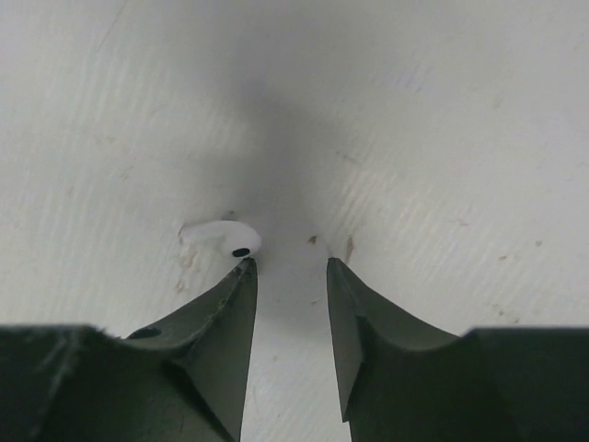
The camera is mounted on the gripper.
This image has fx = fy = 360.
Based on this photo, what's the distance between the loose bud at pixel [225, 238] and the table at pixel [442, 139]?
I'd say 9.6 centimetres.
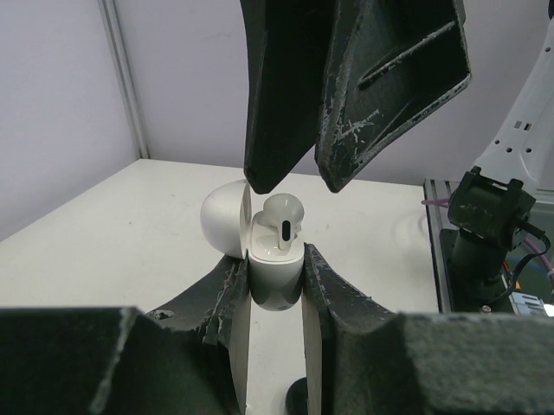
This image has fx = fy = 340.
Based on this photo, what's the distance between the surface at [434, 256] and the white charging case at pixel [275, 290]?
I'd say 46.6 centimetres.
